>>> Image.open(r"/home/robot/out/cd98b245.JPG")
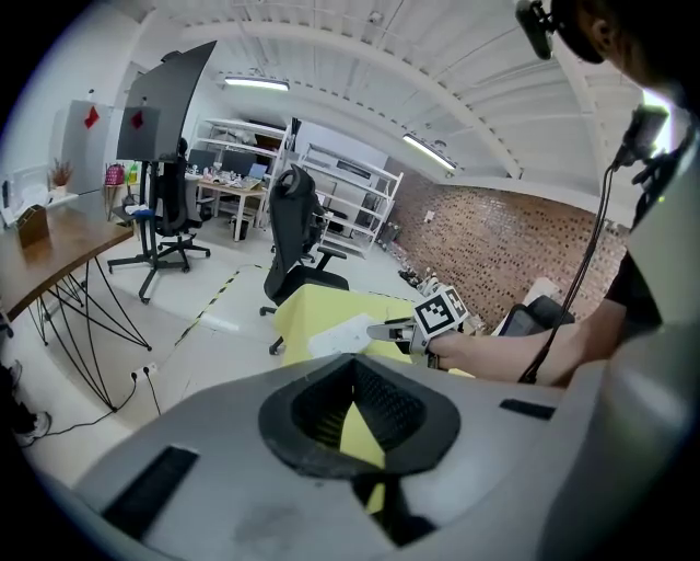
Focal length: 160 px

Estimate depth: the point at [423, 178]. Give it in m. Close to 4.38 m.
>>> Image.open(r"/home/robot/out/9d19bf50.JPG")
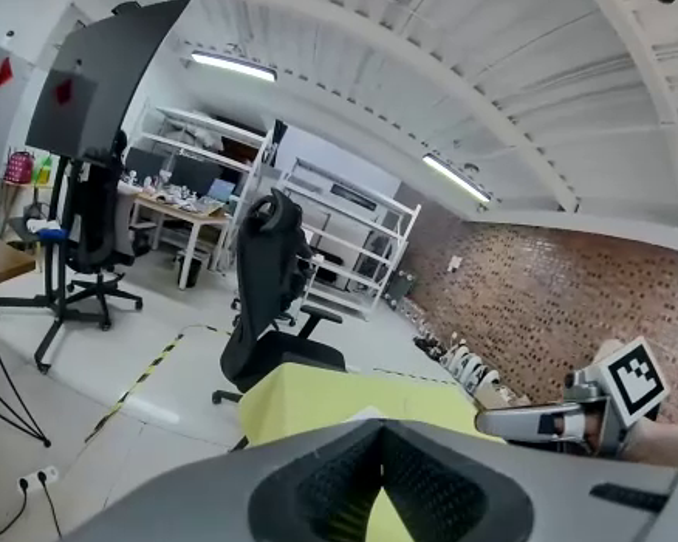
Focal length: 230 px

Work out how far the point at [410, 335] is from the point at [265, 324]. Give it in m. 3.31 m or so.
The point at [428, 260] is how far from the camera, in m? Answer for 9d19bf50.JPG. Around 5.01 m.
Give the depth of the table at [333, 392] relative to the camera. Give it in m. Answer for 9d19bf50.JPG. Depth: 0.49 m.
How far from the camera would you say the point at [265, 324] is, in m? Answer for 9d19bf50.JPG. 0.96 m or so.
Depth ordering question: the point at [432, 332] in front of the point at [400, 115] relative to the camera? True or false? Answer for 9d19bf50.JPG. false
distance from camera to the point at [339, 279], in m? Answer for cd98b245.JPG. 1.31 m, roughly.
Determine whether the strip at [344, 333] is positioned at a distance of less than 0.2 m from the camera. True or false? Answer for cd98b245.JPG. false
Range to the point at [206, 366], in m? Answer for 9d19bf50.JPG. Maybe 1.35 m.
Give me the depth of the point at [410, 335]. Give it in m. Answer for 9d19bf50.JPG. 3.76 m, roughly.
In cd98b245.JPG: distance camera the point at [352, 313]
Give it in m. The depth is 0.53 m.
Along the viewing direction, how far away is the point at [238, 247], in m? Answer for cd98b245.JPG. Maybe 1.98 m.
